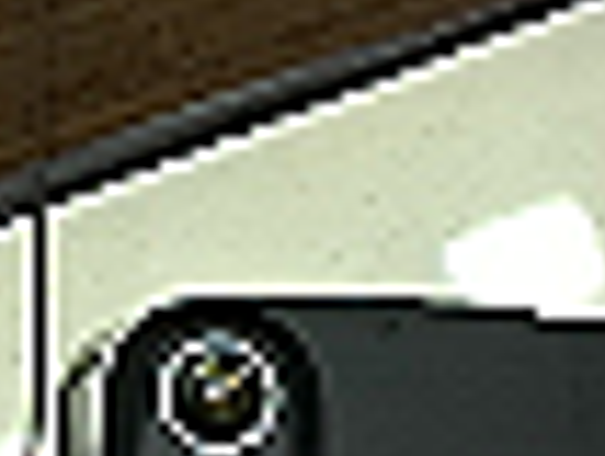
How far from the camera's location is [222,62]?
2.698ft

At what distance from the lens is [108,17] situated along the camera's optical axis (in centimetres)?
81.7

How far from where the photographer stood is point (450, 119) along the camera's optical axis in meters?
0.846

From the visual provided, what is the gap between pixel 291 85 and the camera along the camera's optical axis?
2.716 ft

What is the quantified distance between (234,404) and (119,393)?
0.161 ft

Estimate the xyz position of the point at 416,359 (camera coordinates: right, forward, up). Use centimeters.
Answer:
(5.1, 45.8, -5.9)

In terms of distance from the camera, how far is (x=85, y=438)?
43.7 centimetres

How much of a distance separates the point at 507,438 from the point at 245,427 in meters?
0.114

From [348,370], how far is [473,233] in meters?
0.385

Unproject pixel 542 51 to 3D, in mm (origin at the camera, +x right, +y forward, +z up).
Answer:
(204, 888, 150)

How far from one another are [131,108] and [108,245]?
11.2cm

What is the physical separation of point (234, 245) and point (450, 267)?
169mm

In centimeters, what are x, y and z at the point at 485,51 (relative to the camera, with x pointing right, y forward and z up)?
(15.3, 87.6, 14.8)

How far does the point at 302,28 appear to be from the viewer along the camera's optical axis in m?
0.848

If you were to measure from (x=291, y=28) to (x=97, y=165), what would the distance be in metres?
0.197

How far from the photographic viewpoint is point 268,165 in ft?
2.620

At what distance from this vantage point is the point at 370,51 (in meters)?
0.853

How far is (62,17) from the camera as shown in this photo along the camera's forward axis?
81.0cm
